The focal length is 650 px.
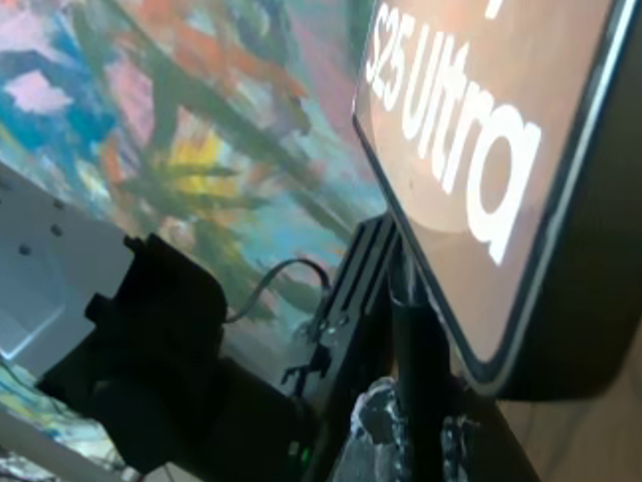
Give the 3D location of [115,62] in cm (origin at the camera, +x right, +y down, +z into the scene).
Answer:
(-33.1, -29.3, 108.2)

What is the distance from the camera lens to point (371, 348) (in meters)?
0.42

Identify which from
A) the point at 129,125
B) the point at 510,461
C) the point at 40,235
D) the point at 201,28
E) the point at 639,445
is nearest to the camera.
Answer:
the point at 510,461

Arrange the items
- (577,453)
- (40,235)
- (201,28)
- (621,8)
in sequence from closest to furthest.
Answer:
(621,8), (577,453), (40,235), (201,28)

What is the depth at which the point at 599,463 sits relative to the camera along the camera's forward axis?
0.27 m

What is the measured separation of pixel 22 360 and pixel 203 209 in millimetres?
1032

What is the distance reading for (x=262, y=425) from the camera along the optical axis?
14.09 inches

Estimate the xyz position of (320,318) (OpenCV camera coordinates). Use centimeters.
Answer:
(0.1, 5.3, 45.9)

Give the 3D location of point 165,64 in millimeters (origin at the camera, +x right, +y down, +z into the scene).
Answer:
(-243, -281, 1041)

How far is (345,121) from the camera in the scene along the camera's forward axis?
98.3 cm

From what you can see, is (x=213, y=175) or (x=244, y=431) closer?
(x=244, y=431)

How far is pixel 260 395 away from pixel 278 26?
2.140ft

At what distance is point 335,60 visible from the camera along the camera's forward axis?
2.947 ft

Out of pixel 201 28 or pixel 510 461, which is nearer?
pixel 510 461

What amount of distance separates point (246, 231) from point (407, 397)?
4.083 feet

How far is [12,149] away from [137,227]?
291 mm

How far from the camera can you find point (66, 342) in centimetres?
30.7

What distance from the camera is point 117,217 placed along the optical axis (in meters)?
1.46

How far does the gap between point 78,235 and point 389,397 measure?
0.870 ft

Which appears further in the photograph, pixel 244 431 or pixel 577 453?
pixel 244 431

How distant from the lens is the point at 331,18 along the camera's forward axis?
0.85 metres

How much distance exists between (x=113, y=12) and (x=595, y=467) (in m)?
0.95

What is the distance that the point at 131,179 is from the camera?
1.33m
